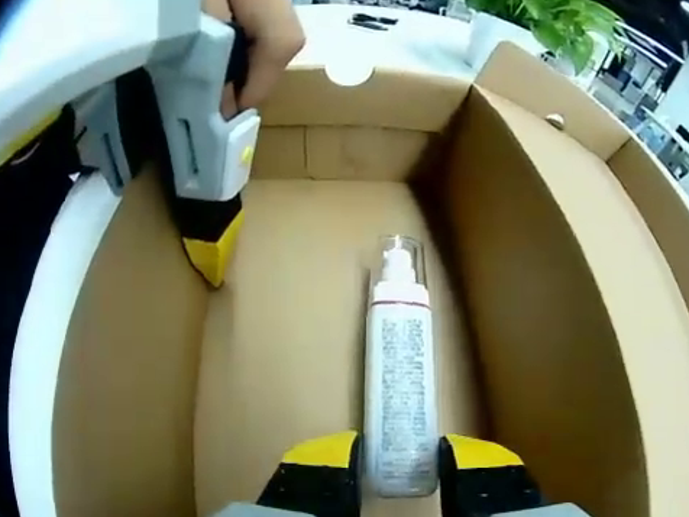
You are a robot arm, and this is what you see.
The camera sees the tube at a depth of 4.3 inches.
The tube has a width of 1.1 inches.
